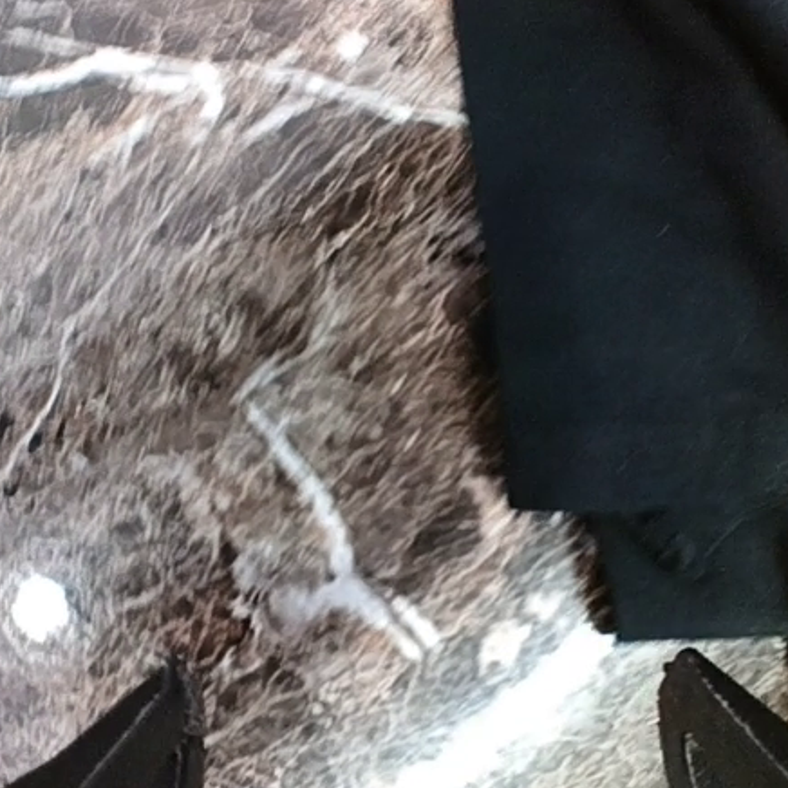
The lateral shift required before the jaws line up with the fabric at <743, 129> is 2.9 in right.
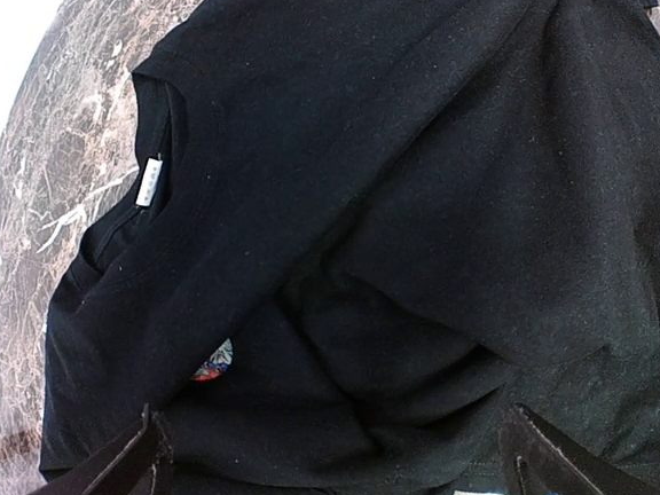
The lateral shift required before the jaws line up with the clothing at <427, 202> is 1.6 in right.
